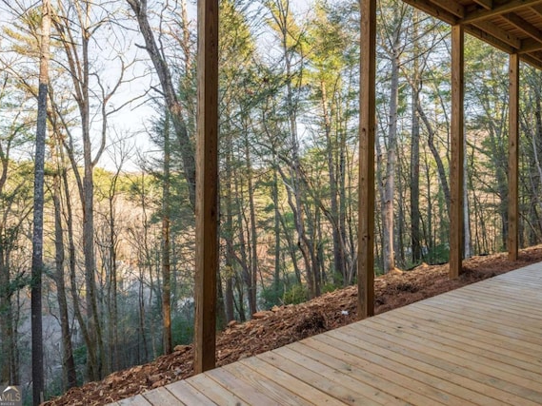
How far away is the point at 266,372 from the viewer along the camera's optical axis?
192 cm

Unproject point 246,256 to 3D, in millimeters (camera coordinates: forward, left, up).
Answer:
(10558, 811, -1732)

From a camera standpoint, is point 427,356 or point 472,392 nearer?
point 472,392

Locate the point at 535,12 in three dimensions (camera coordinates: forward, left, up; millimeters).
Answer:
(3958, -3176, 2287)

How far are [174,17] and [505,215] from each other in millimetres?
12671

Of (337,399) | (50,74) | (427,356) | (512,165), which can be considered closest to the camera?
(337,399)

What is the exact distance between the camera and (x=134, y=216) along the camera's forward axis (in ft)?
34.6

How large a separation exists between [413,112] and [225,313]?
8930 mm

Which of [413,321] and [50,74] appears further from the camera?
[50,74]

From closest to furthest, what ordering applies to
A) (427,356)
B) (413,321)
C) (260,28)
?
1. (427,356)
2. (413,321)
3. (260,28)

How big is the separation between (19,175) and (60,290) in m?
3.53

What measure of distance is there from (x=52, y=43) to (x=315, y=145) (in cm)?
818

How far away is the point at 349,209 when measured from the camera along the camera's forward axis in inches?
437

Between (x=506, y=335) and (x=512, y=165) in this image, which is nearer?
(x=506, y=335)

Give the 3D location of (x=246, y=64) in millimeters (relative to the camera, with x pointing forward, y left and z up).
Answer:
(7417, 570, 3176)

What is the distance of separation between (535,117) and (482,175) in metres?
2.80

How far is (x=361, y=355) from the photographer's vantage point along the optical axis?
2.13 m

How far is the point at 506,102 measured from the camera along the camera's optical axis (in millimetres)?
10889

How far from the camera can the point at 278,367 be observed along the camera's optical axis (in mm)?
1981

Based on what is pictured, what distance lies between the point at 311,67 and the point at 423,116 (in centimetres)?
463

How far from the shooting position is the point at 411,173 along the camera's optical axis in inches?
451

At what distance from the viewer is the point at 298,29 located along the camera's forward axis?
335 inches

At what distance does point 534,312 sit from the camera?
2.91 m
